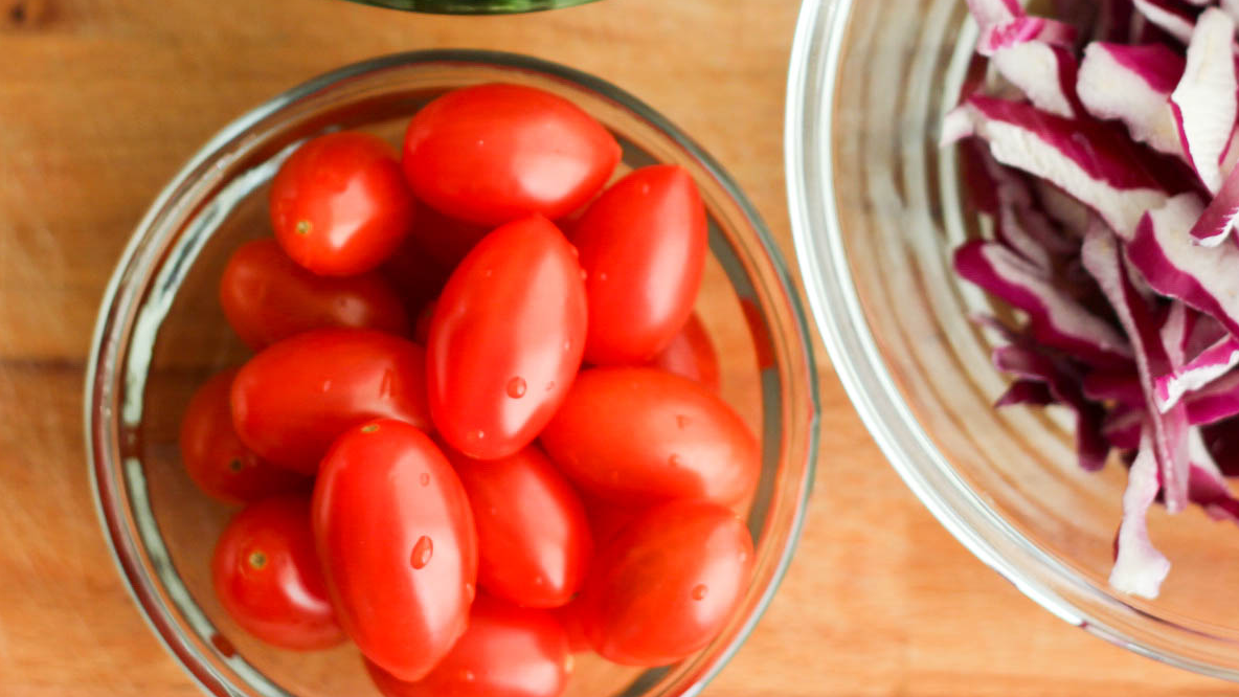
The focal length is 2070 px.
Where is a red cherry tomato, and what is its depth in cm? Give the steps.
Position in the image: (395, 545)
Endpoints: (375, 423), (415, 680)
Size in the image = sqrt((415 - 375)^2 + (680 - 423)^2) = 260 px
Real size: about 3.3 cm
Distance from the camera = focal length * real size / size in the image = 2070 * 3.3 / 260 = 26.3 cm
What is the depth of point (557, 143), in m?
0.276
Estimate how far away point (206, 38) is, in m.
0.307
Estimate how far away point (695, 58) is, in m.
0.307
